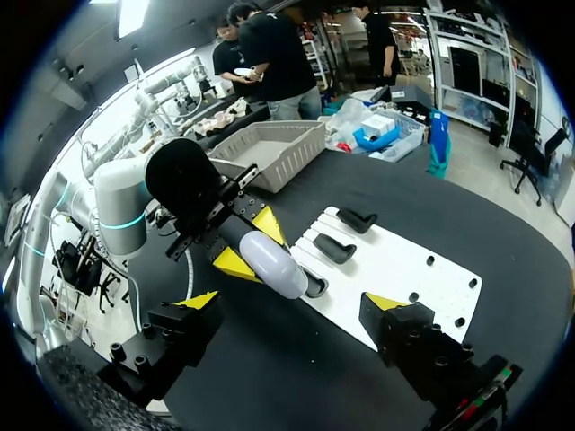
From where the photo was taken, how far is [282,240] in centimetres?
13.6

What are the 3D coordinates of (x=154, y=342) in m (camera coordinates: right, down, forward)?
(-0.050, 0.043, 0.045)

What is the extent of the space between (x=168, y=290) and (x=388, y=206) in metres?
0.489

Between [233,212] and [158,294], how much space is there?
0.360 metres

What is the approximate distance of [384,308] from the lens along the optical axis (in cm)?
7.9

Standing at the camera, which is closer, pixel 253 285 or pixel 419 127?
pixel 253 285

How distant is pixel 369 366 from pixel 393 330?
6.73 inches

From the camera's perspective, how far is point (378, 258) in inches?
9.74

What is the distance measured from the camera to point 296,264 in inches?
4.50

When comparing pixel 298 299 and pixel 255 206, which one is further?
pixel 298 299

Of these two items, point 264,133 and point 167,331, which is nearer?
point 167,331

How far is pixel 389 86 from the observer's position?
934 millimetres

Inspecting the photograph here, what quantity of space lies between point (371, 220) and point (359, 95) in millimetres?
1598

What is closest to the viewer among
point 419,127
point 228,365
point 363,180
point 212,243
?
point 212,243

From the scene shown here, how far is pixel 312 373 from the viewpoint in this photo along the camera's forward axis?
184 mm

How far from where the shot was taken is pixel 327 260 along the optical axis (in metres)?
0.274

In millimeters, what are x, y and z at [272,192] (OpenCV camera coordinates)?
(-44, -77, 438)

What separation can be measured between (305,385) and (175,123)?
442.3 cm

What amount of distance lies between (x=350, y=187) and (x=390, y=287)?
0.728 ft

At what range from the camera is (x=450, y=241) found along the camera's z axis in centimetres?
22.4

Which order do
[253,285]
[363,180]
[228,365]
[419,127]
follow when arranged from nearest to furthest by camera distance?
[228,365] → [253,285] → [363,180] → [419,127]

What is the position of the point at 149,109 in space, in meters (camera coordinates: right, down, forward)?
(-0.812, -0.662, 0.701)

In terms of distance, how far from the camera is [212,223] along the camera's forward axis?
0.566 ft
